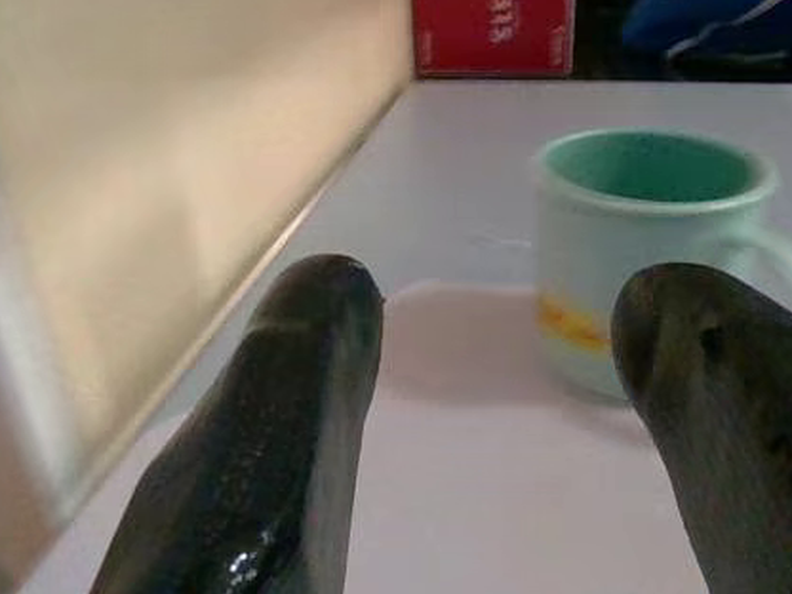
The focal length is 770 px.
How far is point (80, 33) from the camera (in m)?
0.250
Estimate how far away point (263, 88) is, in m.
0.399
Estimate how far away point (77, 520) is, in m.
0.221
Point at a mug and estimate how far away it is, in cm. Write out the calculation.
Location: (612, 227)
Opposite edges: (537, 287), (766, 204)
Span in pixels = √((766 − 537)² + (287 − 204)²) = 244 px
Real span ≈ 7.9 cm
Depth = focal length × real span ÷ span in pixels = 770 × 7.9 ÷ 244 = 24.9 cm
